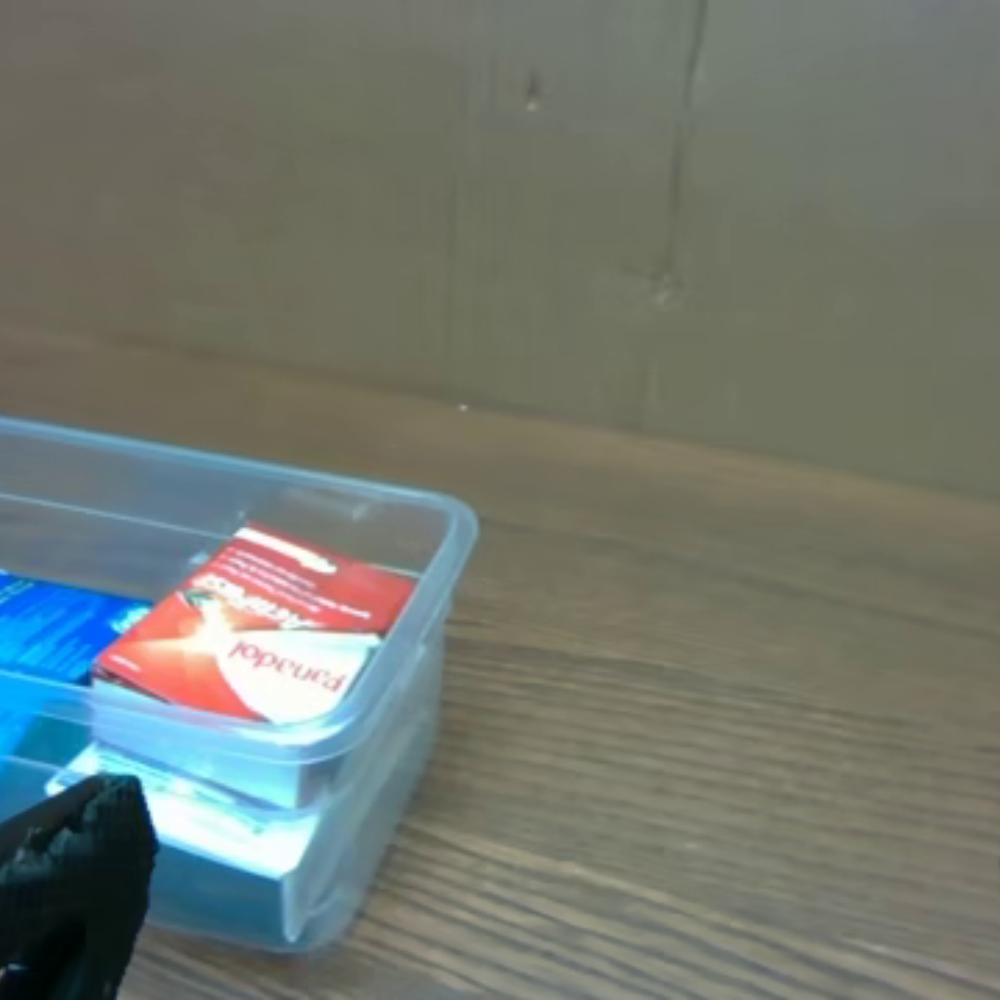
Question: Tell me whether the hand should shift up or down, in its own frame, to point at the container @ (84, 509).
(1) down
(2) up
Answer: (1) down

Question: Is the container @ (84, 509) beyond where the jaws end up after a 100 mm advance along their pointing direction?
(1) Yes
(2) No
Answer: (1) Yes

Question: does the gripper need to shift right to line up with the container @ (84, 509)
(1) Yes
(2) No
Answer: (2) No

